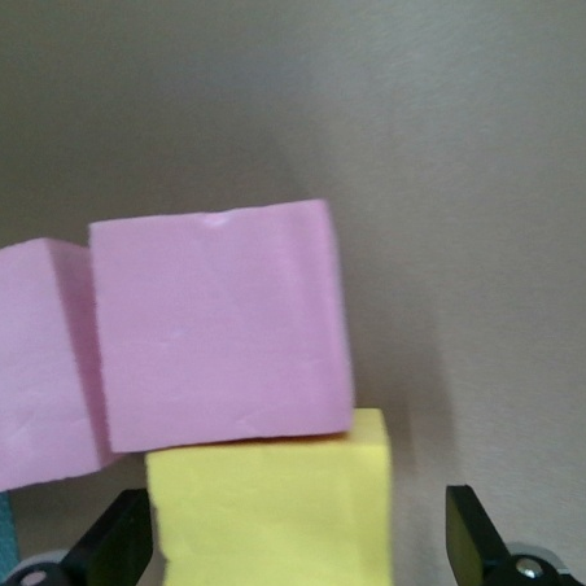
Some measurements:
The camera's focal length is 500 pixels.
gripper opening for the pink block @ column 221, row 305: 6 cm
